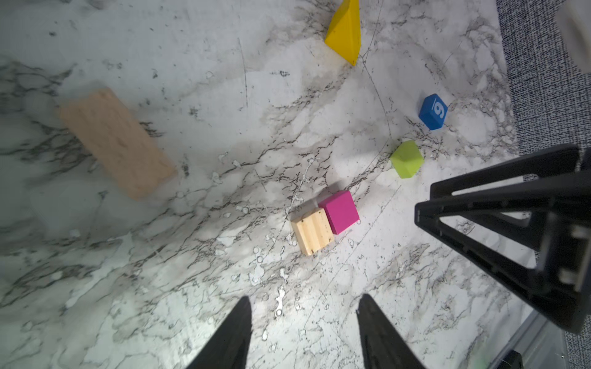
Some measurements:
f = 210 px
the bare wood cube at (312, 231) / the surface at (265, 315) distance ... 76 millimeters
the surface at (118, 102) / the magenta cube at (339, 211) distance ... 174 millimeters
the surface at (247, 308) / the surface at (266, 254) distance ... 91 millimeters
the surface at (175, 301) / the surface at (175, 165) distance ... 91 millimeters
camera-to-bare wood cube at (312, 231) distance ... 178 millimeters
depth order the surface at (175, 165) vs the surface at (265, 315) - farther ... the surface at (265, 315)
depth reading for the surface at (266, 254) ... 175 millimeters
